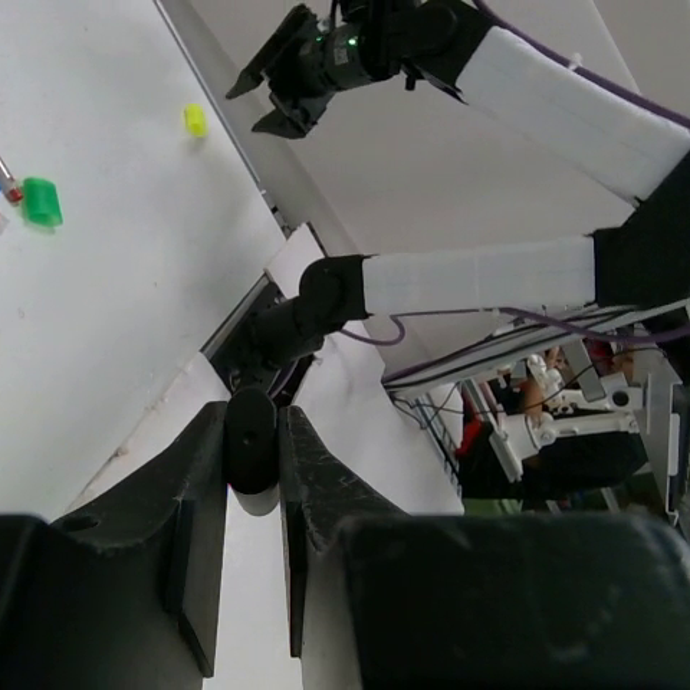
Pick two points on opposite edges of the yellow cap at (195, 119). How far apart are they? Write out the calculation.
Actual size ≈ 4.2 cm
Endpoints: (192, 103), (199, 137)
Size in pixels = √((199 - 192)² + (137 - 103)²) = 35 px
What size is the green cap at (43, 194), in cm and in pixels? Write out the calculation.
Actual size ≈ 3.5 cm
Endpoints: (43, 178), (43, 224)
Size in pixels = 224 - 178 = 46 px
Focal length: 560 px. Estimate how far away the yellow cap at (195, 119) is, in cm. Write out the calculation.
Distance from the camera = focal length · actual size / size in pixels = 560 · 4.2 / 35 = 67.2 cm
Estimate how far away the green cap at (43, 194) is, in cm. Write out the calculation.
Distance from the camera = focal length · actual size / size in pixels = 560 · 3.5 / 46 = 42.6 cm
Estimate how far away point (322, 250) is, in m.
0.88
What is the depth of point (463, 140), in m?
0.77
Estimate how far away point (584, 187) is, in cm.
75.4
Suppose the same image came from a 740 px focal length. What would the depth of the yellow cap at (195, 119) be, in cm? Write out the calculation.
Distance from the camera = focal length · actual size / size in pixels = 740 · 4.2 / 35 = 88.8 cm
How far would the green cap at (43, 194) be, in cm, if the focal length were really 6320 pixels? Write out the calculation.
Distance from the camera = focal length · actual size / size in pixels = 6320 · 3.5 / 46 = 480.9 cm
